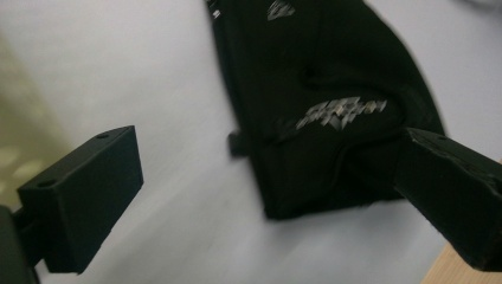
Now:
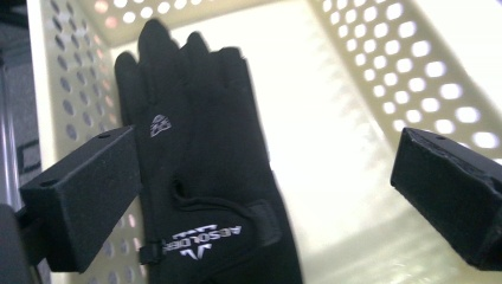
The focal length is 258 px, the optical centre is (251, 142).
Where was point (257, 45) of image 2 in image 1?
out of view
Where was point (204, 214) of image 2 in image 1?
moved
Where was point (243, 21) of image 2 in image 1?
out of view
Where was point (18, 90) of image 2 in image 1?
out of view
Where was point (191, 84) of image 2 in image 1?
out of view
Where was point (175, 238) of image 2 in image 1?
moved
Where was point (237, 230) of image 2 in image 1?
moved
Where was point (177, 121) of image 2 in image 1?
moved
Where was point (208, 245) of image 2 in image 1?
moved
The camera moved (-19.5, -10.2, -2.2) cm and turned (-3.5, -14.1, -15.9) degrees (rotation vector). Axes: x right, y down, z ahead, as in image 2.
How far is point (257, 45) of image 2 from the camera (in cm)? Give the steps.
In image 1: out of view, so can't triangulate
Estimated depth: about 22.7 cm
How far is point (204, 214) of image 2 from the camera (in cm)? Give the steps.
In image 1: it moved, so can't triangulate
Estimated depth: about 14.5 cm
